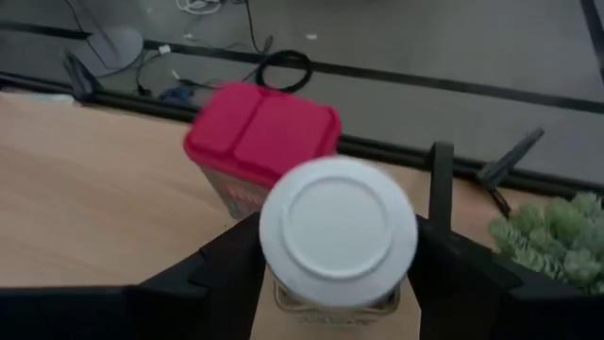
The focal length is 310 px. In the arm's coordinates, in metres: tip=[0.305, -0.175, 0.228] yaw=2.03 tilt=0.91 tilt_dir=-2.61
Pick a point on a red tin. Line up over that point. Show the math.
Red tin: at (261, 133)
Spot straight below the gripper: (334, 222)
Offset right in the picture ≈ -0.031 m
Offset up in the picture ≈ 0.044 m
Picture right, in the arm's axes = (cos(yaw), sin(yaw)) = (cos(2.03), sin(2.03)) = (-0.443, 0.896)
Picture up, in the arm's axes = (-sin(yaw), cos(yaw)) = (-0.896, -0.443)
Move = offset right · picture right + offset up · picture up = -0.031 · (-0.443, 0.896) + 0.044 · (-0.896, -0.443) = (-0.026, -0.047) m
Target = tip + move = (0.305, -0.175) + (-0.026, -0.047) = (0.279, -0.222) m
Distance to move = √((-0.026)² + (-0.047)²) = 0.054 m
Lined up before the move (within 0.02 m)? 0.054 ≥ 0.02, so no
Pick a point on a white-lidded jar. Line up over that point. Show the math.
White-lidded jar: at (339, 231)
Spot straight below the gripper: (334, 222)
Offset right in the picture ≈ 0.001 m
Offset up in the picture ≈ -0.014 m
Picture right, in the arm's axes = (cos(yaw), sin(yaw)) = (cos(2.03), sin(2.03)) = (-0.443, 0.896)
Picture up, in the arm's axes = (-sin(yaw), cos(yaw)) = (-0.896, -0.443)
Move = offset right · picture right + offset up · picture up = 0.001 · (-0.443, 0.896) + (-0.014) · (-0.896, -0.443) = (0.012, 0.007) m
Target = tip + move = (0.305, -0.175) + (0.012, 0.007) = (0.317, -0.168) m
Distance to move = √(0.012² + 0.007²) = 0.014 m
Lined up before the move (within 0.02 m)? 0.014 < 0.02, so yes
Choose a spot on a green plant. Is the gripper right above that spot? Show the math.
Green plant: at (557, 231)
Spot straight below the gripper: (334, 222)
Offset right in the picture ≈ 0.166 m
Offset up in the picture ≈ 0.038 m, after correcting for the viewing angle (in raw pixels, the point is below the landing spot)
Picture right, in the arm's axes = (cos(yaw), sin(yaw)) = (cos(2.03), sin(2.03)) = (-0.443, 0.896)
Picture up, in the arm's axes = (-sin(yaw), cos(yaw)) = (-0.896, -0.443)
Move = offset right · picture right + offset up · picture up = 0.166 · (-0.443, 0.896) + 0.038 · (-0.896, -0.443) = (-0.108, 0.132) m
Target = tip + move = (0.305, -0.175) + (-0.108, 0.132) = (0.197, -0.043) m
Distance to move = √((-0.108)² + 0.132²) = 0.171 m
Lined up (within 0.02 m)? 0.171 ≥ 0.02, so no
